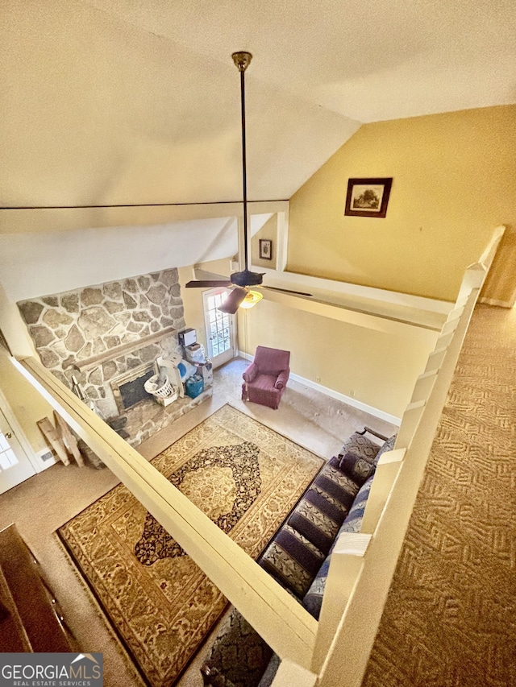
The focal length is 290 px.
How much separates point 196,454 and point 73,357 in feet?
7.53

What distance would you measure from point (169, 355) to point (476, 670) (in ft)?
17.2

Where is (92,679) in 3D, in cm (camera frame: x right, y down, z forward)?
(-118, 240, 205)

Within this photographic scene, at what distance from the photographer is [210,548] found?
45.8 inches

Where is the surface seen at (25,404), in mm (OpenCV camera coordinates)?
(-3071, 809, 3785)

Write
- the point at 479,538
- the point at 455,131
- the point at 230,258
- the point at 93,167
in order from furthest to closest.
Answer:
the point at 230,258 > the point at 455,131 > the point at 93,167 > the point at 479,538

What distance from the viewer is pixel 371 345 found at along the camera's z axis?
4789 mm

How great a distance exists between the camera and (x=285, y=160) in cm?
333

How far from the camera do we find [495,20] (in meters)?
1.23

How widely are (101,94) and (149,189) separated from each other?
1.10m

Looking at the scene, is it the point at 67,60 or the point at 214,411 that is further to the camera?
the point at 214,411

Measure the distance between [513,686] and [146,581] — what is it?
3502 mm

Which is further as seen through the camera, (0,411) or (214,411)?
(214,411)

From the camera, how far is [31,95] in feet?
5.09

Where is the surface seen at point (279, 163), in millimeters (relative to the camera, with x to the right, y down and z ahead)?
(248, -2092, 3322)

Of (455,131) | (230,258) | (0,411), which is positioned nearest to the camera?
(455,131)

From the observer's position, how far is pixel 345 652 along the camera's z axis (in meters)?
0.48

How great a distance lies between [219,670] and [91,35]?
3.89m

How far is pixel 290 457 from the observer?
172 inches

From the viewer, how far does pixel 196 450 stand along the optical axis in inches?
177

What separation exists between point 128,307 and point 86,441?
9.81 ft

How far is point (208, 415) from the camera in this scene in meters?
5.18

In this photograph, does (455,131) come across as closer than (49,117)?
No
